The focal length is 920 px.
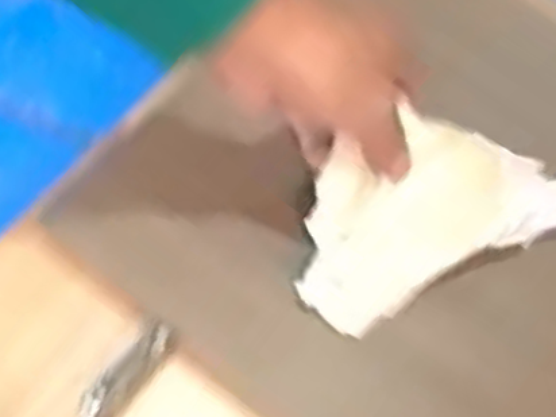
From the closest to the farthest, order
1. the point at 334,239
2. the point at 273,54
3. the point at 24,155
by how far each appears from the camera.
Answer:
the point at 273,54, the point at 334,239, the point at 24,155

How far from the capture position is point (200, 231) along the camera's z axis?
57.2 cm

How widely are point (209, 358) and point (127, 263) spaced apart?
0.079 meters

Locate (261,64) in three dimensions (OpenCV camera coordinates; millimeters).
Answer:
(-9, -73, 468)

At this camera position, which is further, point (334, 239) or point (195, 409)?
point (195, 409)

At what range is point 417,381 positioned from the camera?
55.0cm

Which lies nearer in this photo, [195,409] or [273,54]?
[273,54]

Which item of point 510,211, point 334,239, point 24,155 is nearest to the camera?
point 334,239

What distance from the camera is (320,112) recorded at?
49.4 cm

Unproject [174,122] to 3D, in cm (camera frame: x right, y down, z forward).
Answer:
(-6.9, -5.7, 61.0)

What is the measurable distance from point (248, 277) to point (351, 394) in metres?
0.094

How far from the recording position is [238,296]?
22.23 inches

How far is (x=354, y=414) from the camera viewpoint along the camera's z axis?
1.797ft

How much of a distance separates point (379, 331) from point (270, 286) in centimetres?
7.1

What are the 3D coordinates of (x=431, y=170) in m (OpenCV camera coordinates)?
(0.093, -0.023, 0.567)

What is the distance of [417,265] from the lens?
56.1 cm

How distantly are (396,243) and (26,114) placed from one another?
3.077ft

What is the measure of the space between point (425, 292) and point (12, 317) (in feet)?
0.837

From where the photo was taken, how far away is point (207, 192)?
1.926ft

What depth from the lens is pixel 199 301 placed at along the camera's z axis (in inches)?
22.33

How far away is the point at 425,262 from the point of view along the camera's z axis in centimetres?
56.2

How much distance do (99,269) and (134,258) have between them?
0.024m

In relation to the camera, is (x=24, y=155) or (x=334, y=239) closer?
(x=334, y=239)
